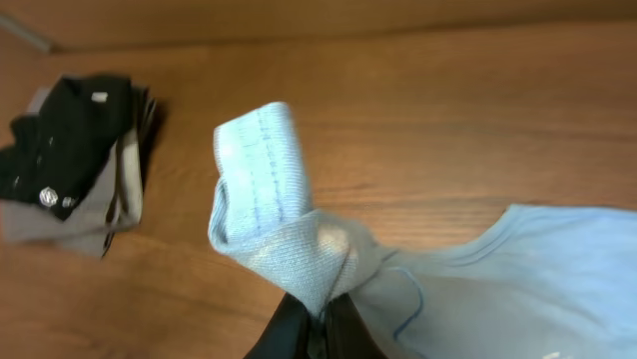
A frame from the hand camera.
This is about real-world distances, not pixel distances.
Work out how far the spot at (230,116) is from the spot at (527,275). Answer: 47.7 centimetres
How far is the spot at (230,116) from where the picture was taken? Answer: 55.0 centimetres
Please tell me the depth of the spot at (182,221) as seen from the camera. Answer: 50.7 centimetres
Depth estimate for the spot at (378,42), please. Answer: 51.6 centimetres
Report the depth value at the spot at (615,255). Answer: 34.2 centimetres
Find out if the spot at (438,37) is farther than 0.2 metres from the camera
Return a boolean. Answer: True
